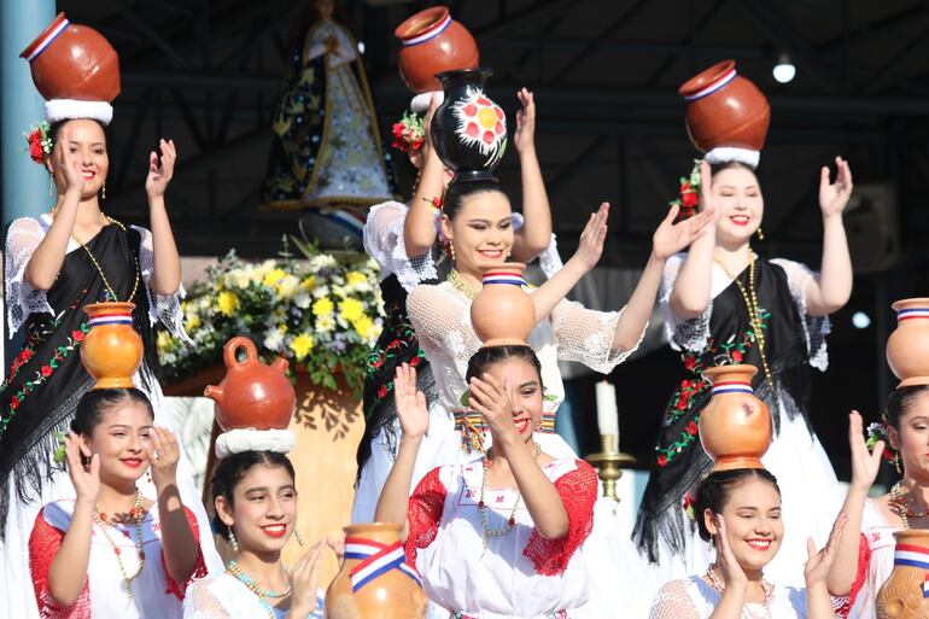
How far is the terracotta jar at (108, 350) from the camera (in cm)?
975.0
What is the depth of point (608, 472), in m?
12.70
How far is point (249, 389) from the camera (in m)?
9.75
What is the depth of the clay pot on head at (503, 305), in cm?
951.6
